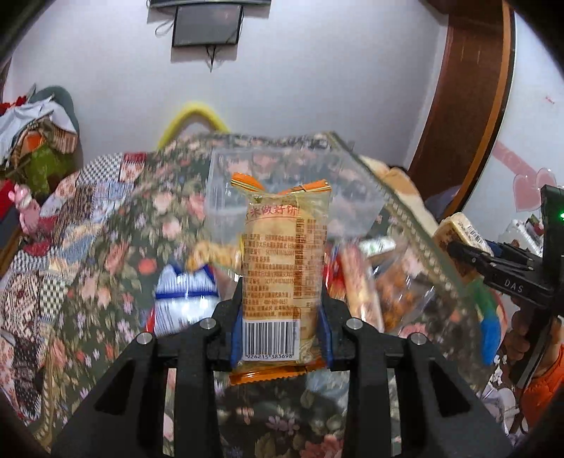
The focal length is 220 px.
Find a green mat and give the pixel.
Not found.
